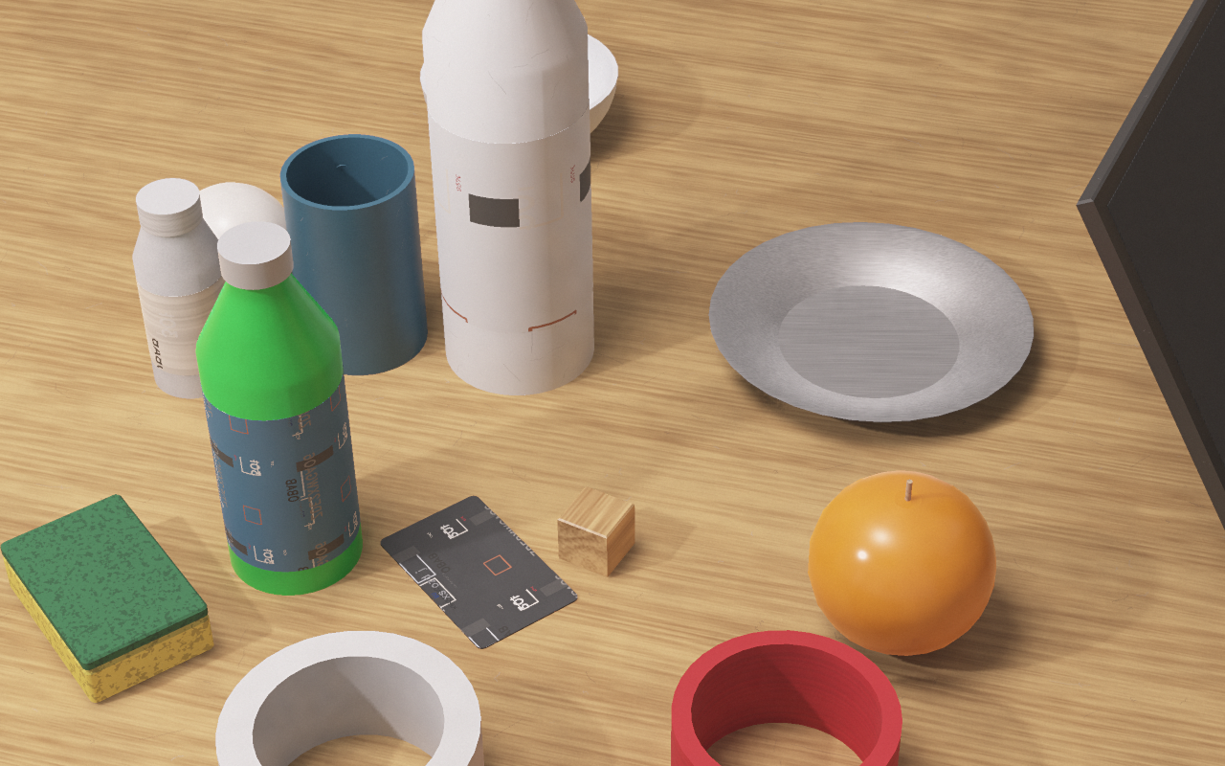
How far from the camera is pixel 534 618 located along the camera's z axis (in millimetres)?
1001

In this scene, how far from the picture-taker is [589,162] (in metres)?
1.07

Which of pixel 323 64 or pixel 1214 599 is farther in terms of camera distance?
pixel 323 64

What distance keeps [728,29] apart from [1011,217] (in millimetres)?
250

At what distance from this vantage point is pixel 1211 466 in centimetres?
97.9

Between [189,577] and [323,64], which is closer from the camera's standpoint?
[189,577]

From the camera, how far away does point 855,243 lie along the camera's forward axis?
3.909 ft

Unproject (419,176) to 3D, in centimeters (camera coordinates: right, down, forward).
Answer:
(-10.9, -11.6, 127.0)

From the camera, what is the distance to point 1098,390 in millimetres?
1120

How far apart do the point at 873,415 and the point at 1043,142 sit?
0.943 feet

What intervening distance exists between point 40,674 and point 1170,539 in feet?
1.68

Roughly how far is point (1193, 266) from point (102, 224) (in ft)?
1.94

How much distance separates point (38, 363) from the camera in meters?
1.15

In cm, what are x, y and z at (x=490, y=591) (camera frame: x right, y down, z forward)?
(-5.5, 9.4, 101.5)

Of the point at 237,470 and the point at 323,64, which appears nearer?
the point at 237,470

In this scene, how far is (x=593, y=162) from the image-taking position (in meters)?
1.28

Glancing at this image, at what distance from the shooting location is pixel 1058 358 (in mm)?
1139

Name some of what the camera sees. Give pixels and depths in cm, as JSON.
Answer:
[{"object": "mug", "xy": [359, 245], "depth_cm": 108.4}, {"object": "bottle", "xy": [278, 420], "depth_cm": 94.9}]
